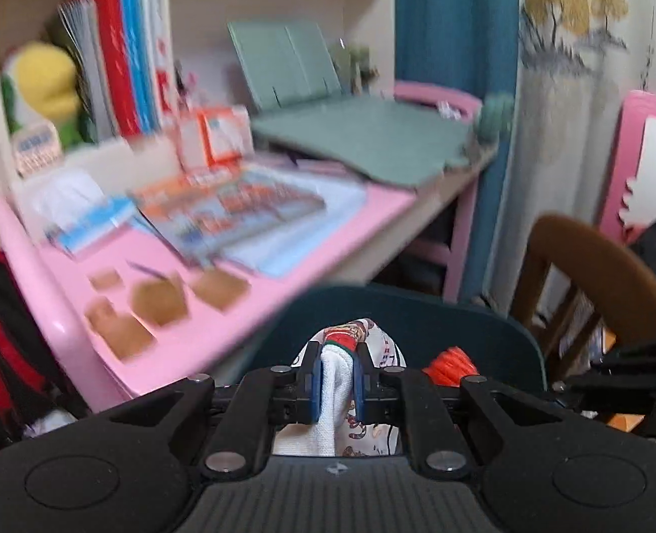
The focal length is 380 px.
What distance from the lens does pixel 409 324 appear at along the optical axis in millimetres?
340

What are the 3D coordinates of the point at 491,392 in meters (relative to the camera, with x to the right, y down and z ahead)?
(0.040, 0.031, 0.083)

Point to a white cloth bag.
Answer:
[382,353]

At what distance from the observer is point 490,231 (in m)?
1.199

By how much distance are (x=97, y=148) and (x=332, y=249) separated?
38.6cm

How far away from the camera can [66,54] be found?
15.32 inches

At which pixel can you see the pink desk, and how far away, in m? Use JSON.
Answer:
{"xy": [250, 322], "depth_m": 0.306}

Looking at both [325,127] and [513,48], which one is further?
[513,48]

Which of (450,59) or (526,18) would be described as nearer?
(526,18)

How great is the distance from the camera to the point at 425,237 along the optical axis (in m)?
1.376

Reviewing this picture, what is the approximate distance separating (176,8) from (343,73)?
55.2 cm

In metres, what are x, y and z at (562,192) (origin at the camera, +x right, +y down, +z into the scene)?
(0.718, -0.224, 0.980)

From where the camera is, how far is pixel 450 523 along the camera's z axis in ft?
0.145

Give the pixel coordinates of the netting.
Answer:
(450, 364)

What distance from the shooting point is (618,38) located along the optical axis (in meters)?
0.651

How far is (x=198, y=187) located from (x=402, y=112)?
550mm

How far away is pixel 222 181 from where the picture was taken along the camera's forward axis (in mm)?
511

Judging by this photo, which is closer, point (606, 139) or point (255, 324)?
point (255, 324)

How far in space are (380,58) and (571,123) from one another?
0.634m

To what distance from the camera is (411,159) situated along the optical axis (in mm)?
583
